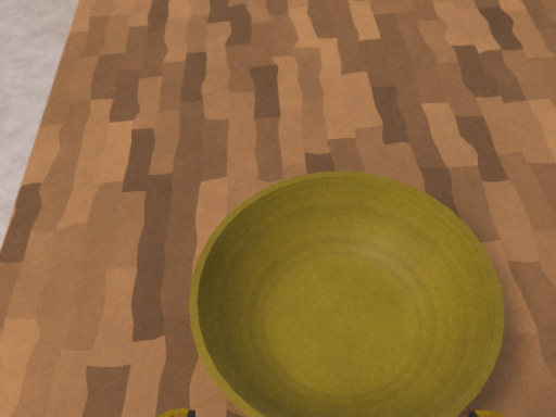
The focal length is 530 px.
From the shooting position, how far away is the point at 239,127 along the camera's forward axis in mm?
288

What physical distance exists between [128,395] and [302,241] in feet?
0.302

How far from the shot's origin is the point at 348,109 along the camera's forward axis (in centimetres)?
29.2

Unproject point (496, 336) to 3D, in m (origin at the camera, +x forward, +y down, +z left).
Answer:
(0.176, 0.042, -0.072)

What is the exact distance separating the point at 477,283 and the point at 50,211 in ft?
0.648

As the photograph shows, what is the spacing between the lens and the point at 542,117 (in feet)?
0.914

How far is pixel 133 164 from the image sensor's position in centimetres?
27.7

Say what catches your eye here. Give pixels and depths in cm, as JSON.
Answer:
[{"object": "bowl", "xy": [345, 302], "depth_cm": 21.6}]

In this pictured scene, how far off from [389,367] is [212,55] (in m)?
0.217

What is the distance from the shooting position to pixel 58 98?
0.313 meters

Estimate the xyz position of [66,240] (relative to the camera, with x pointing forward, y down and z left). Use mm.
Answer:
(249, 15, 99)

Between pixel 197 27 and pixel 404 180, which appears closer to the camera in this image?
pixel 404 180

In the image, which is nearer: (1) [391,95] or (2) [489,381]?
(2) [489,381]

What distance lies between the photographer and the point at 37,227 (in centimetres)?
25.5

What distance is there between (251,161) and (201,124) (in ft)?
0.133

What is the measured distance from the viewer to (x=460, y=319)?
0.195 m

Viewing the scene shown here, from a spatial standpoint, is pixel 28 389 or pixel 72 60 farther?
pixel 72 60

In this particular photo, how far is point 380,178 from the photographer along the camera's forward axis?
22.0 cm
